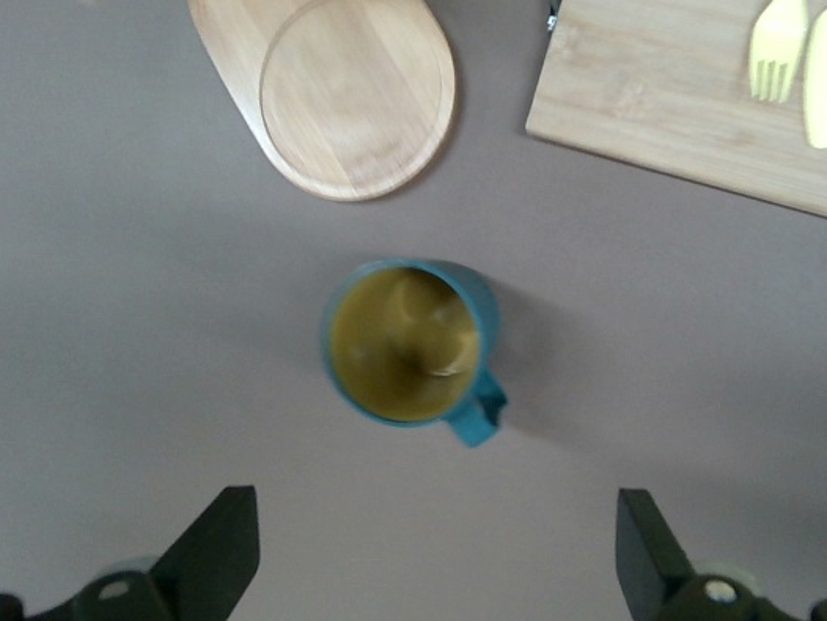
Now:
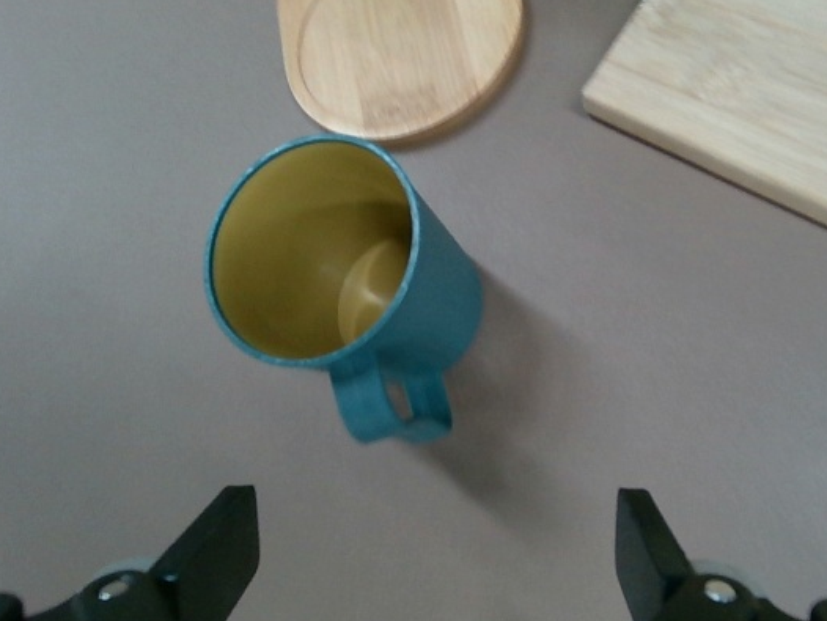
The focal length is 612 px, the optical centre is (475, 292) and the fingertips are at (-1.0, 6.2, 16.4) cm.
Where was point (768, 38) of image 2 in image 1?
[654, 54]
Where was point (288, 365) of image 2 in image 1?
[417, 426]
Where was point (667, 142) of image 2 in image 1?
[599, 152]
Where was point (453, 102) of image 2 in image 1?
[422, 152]
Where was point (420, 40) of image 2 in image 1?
[373, 98]
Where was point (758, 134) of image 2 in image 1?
[663, 137]
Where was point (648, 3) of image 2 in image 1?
[558, 38]
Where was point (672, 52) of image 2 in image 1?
[586, 79]
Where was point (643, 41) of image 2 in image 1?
[562, 73]
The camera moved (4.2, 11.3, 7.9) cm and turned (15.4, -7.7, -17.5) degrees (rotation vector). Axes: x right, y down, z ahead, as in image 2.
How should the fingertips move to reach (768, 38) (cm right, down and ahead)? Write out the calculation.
In image 1: (654, 54)
Lens distortion: small
Corrected for the turn = (654, 54) rotated by (-15.4, 7.7, 17.5) degrees = (774, 295)
Parallax in y = 295 − 38 = 257 px
Pixels from centre = 295 − 292 = 3 px
Depth = (focal length × move down − pixels from centre × move ahead) / parallax = (612 × 11.3 − 3 × 7.9) / 257 = (6915.6 − 23.7) / 257 = 6891.9 / 257 = 26.8 cm
Right of the camera ≈ 13.0 cm
Down from the camera ≈ -11.3 cm
Offset = (right, down, depth) − fingertips = (13.0, -11.3, 26.8) − (-1.0, 6.2, 16.4) = (14.0, -17.5, 10.4) cm
Would closing now pinch that exact spot? no
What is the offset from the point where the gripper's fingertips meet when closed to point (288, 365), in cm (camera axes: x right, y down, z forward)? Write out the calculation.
In image 1: (417, 426)
Lens distortion: small
Corrected for the turn = (417, 426) rotated by (-15.4, 7.7, 17.5) degrees = (429, 595)
Parallax in y = 595 − 365 = 230 px
Pixels from centre = 595 − 292 = 303 px
Depth = (focal length × move down − pixels from centre × move ahead) / parallax = (612 × 11.3 − 303 × 7.9) / 230 = (6915.6 − 2393.7) / 230 = 4521.9 / 230 = 19.7 cm
Right of the camera = (x − centre x) × depth / focal length = (288 − 475) × 19.7 / 612 = -6.0 cm
Down from the camera = (y − centre y) × depth / focal length = (365 − 292) × 19.7 / 612 = 2.3 cm
Offset = (right, down, depth) − fingertips = (-6.0, 2.3, 19.7) − (-1.0, 6.2, 16.4) = (-5.0, -3.9, 3.3) cm
Would closing now pinch that exact spot? no
